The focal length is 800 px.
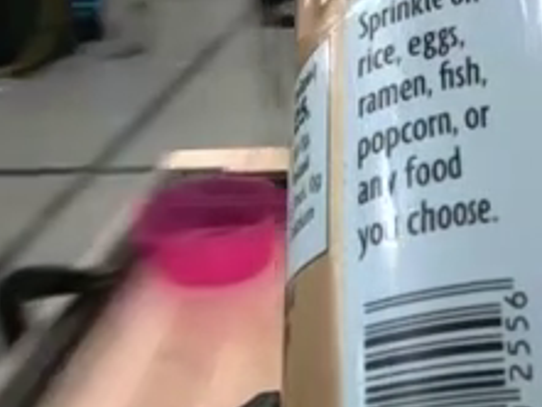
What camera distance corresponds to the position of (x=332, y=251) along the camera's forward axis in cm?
8.9

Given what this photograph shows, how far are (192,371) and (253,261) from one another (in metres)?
0.124

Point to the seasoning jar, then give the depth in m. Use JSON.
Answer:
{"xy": [511, 256], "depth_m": 0.076}

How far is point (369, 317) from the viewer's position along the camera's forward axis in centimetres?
8.1

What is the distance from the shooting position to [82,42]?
4.632 metres

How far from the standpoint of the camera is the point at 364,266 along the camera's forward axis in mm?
84

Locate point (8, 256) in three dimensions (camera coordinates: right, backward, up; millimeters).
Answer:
(-765, -2586, -167)

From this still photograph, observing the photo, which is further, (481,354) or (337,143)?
(337,143)

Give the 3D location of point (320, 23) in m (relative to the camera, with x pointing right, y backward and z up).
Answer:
(0.007, -0.106, 0.023)

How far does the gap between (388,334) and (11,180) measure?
3175 millimetres

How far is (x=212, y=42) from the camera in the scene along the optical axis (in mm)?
4651

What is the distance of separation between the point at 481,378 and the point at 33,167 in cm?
326.2

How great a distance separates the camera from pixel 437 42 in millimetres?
89

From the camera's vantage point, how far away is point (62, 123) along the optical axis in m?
3.622

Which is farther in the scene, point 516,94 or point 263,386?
point 263,386

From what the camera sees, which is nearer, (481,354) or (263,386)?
(481,354)

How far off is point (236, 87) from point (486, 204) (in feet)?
12.606

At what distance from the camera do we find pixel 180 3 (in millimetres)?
5413
